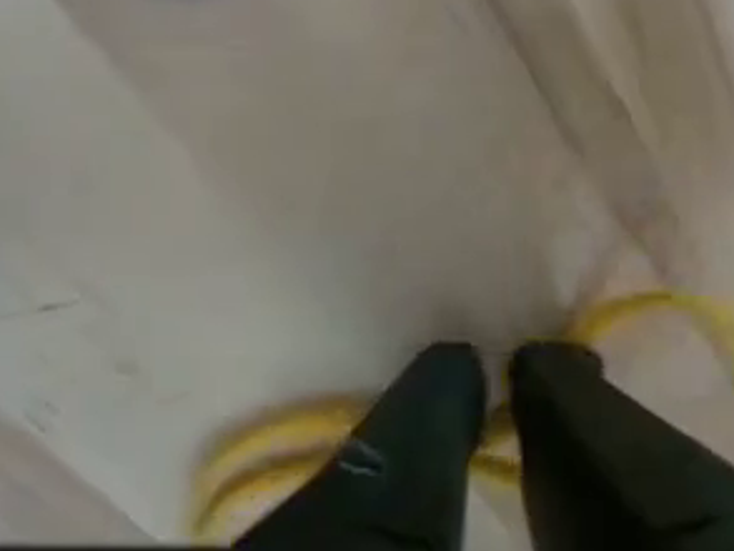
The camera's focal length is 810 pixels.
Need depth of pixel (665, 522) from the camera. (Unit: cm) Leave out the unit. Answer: 6.1
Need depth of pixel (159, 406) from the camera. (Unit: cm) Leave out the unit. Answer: 11.1
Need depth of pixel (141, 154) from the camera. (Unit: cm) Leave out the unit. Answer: 9.1
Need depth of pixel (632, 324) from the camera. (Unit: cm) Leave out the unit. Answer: 10.3
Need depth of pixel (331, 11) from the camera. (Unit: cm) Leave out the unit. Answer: 8.2
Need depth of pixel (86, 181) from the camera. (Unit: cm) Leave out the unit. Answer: 9.3
